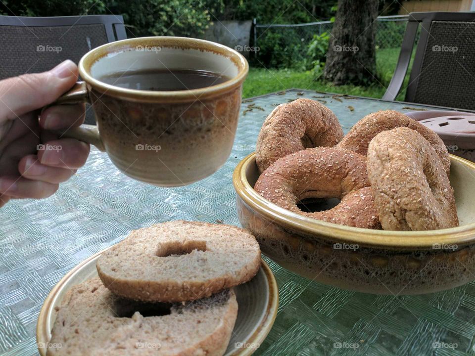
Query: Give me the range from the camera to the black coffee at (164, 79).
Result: 317 mm
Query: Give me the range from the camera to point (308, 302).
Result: 367 mm
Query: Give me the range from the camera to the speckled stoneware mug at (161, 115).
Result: 265 mm
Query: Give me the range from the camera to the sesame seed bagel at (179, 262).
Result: 347 mm
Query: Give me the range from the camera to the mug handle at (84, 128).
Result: 309 mm
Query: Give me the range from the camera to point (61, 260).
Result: 409 mm
